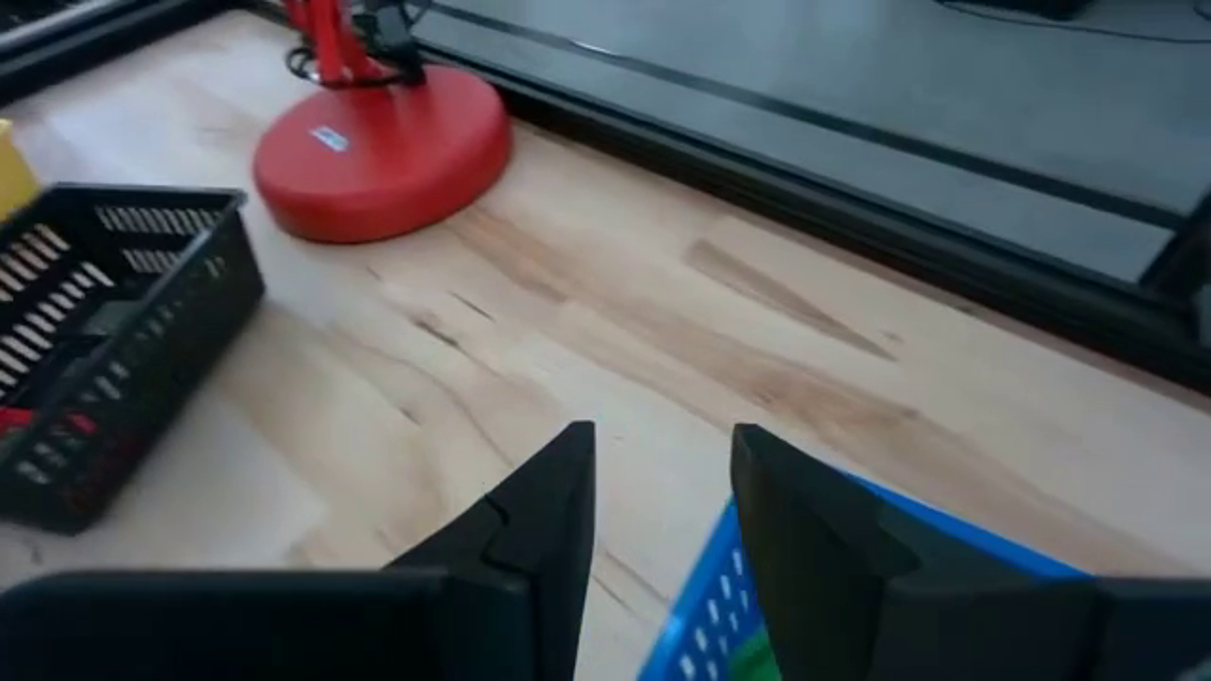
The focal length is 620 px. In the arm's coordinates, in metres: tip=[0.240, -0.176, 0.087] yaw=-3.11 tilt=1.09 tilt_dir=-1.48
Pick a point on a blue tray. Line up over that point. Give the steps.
Blue tray: at (712, 623)
Where the gripper would land: (677, 561)
Offset right in the picture ≈ 0.007 m
Offset up in the picture ≈ -0.012 m
Picture right, in the arm's axes = (cos(yaw), sin(yaw)) = (cos(-3.11), sin(-3.11)) = (-1.000, -0.032)
Picture up, in the arm's axes = (-sin(yaw), cos(yaw)) = (0.032, -1.000)
Move = offset right × picture right + offset up × picture up = 0.007 × (-1.000, -0.032) + (-0.012) × (0.032, -1.000) = (-0.007, 0.012) m
Target = tip + move = (0.240, -0.176) + (-0.007, 0.012) = (0.233, -0.164) m
Length of the move = √((-0.007)² + 0.012²) = 0.014 m
Already lined up (within 0.02 m)? 0.014 < 0.02, so yes
